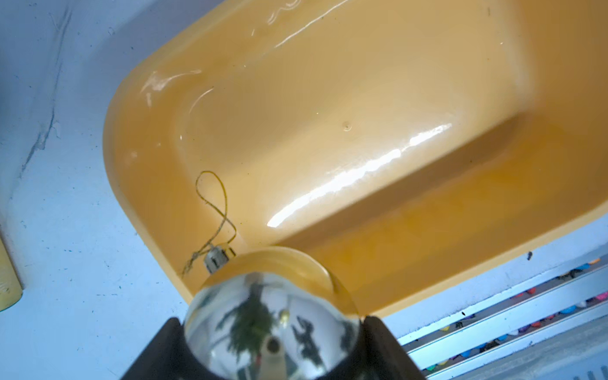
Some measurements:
which nearer the spot at (422, 41) or the spot at (97, 264)	the spot at (422, 41)
distance camera to the spot at (393, 138)	20.2 cm
sensor-to-spot at (423, 152) distance	20.7 cm
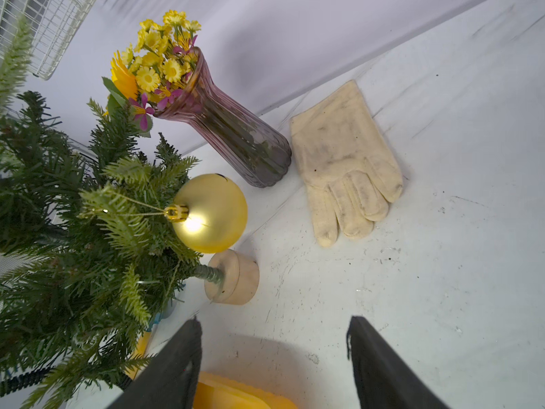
distance camera to the spot at (536, 393)	18.4 cm
sensor-to-spot at (227, 111) distance	32.1 cm
